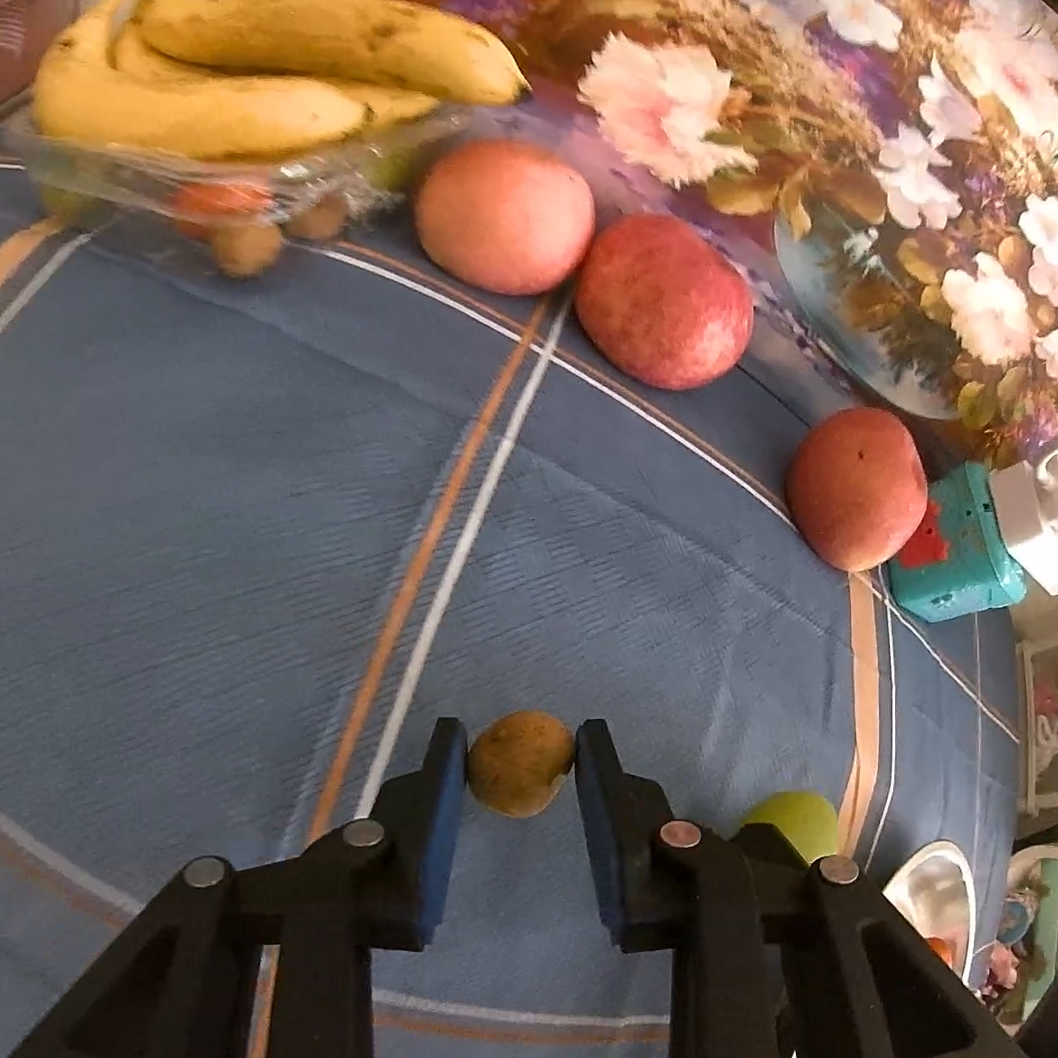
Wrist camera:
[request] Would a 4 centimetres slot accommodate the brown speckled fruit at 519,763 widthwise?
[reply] Yes
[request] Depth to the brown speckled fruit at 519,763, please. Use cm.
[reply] Its depth is about 11.2 centimetres.
